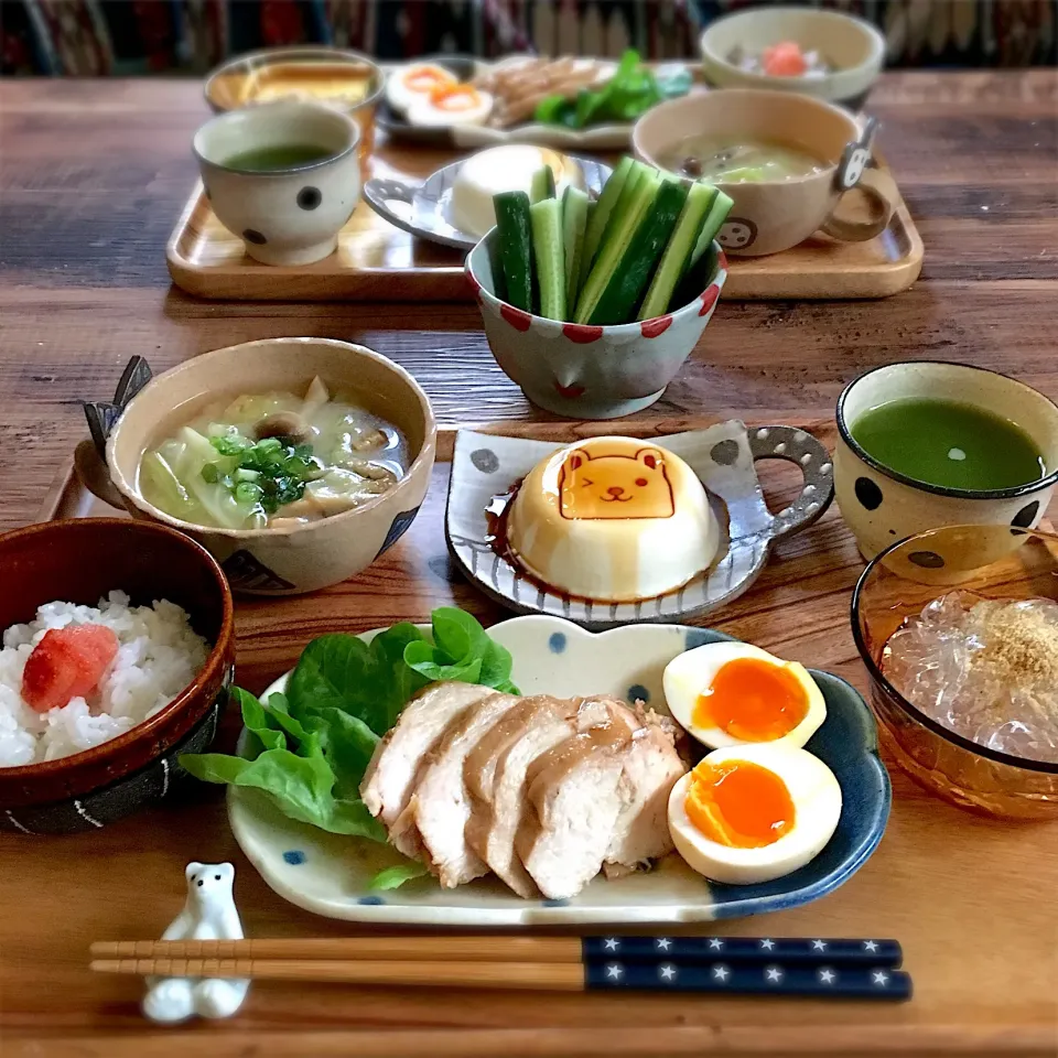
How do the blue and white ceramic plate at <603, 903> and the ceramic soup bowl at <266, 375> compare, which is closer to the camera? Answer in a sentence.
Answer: Of the blue and white ceramic plate at <603, 903> and the ceramic soup bowl at <266, 375>, nearest the camera position is the blue and white ceramic plate.
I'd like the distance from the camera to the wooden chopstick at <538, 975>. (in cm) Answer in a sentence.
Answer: Measured from the camera, the wooden chopstick at <538, 975> is 47.4 centimeters away.
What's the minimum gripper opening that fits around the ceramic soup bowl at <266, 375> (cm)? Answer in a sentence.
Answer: Width-wise, the ceramic soup bowl at <266, 375> comes in at 12.1 centimeters.
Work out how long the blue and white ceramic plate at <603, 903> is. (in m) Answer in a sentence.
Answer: The span of the blue and white ceramic plate at <603, 903> along its longest direction is 0.196 meters.
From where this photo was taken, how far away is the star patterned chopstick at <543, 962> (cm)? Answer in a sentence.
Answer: The depth of the star patterned chopstick at <543, 962> is 47.9 centimeters.
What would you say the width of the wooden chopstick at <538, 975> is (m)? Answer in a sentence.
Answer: To grasp the wooden chopstick at <538, 975>, the gripper must open about 0.007 meters.
